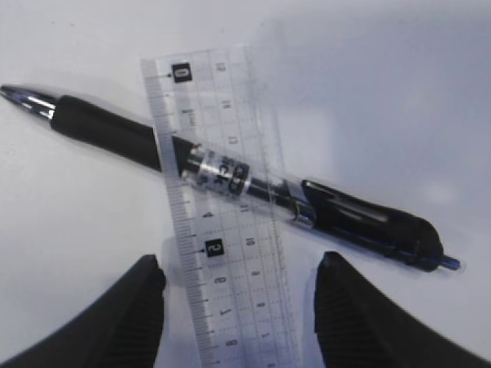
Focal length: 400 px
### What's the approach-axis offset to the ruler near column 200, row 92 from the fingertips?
1.0 inches

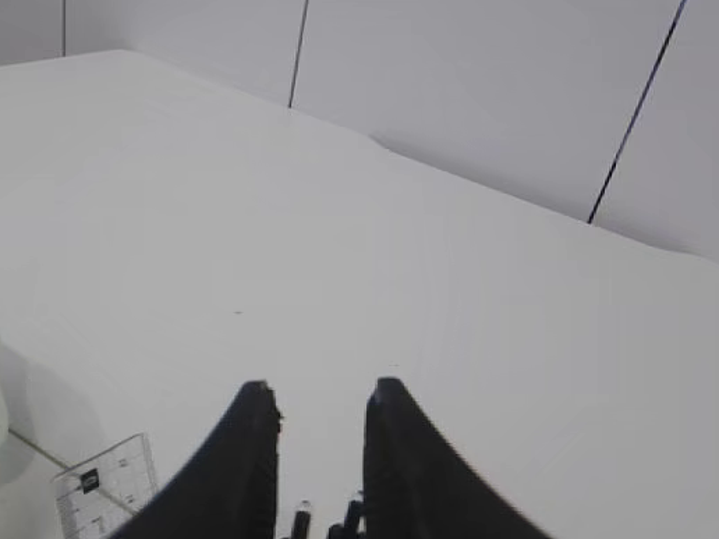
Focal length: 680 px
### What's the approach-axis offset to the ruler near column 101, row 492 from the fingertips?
1.6 inches

